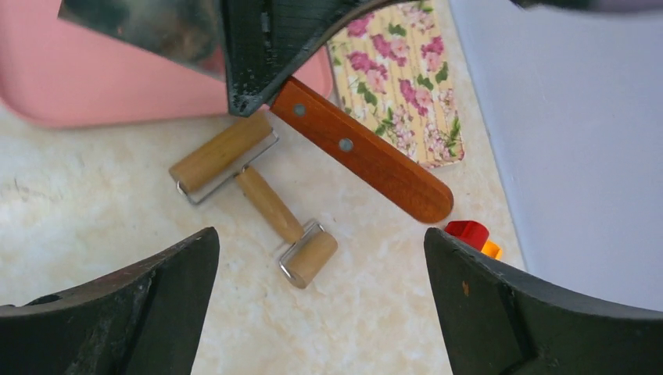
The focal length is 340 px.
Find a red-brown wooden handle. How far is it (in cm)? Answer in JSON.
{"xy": [360, 156], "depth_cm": 18.4}
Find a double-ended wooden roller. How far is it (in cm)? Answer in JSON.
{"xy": [250, 187], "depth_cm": 33.5}
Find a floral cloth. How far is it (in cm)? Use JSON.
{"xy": [399, 78], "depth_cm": 48.2}
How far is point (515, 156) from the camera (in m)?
0.579
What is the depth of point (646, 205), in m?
0.456
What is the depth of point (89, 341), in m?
0.067
